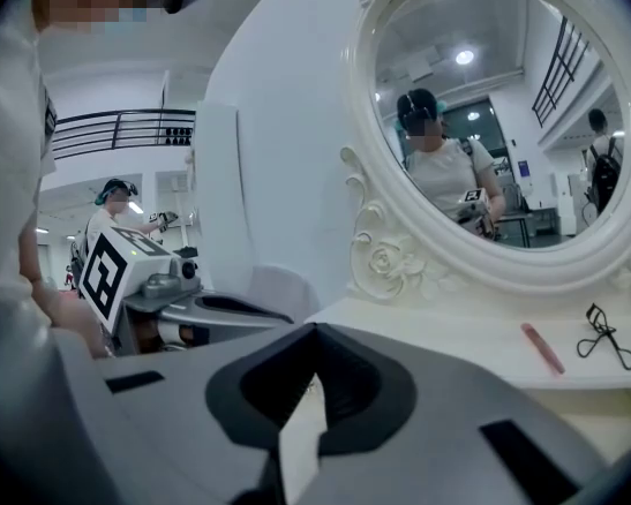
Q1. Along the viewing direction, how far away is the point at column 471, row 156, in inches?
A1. The depth is 7.4 inches.

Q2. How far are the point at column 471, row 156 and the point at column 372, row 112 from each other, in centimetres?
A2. Close to 18.9 centimetres.

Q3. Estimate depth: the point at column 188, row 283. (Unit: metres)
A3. Somewhere near 0.151 metres.

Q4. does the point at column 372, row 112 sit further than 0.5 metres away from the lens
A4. no

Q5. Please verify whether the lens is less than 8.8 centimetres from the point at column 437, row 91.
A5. no

